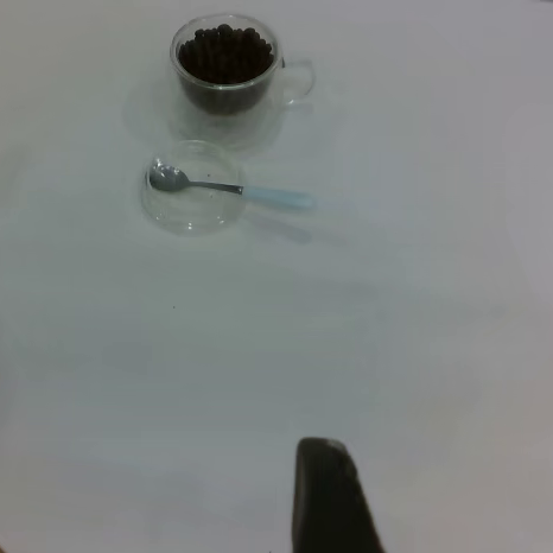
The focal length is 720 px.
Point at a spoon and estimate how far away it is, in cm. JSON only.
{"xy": [167, 178], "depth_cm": 59.1}
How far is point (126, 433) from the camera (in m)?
0.483
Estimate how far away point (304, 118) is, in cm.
62.3
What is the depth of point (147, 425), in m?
0.485
